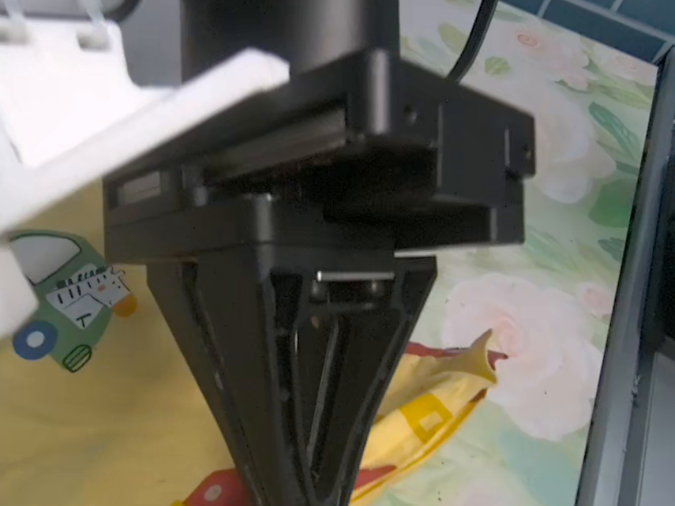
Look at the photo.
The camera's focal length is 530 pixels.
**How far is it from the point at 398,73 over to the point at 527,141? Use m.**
0.044m

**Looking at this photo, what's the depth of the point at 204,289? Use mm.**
112mm

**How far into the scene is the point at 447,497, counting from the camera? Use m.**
0.226m

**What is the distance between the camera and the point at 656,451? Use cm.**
27.3cm

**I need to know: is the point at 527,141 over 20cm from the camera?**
no

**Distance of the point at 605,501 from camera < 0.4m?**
yes

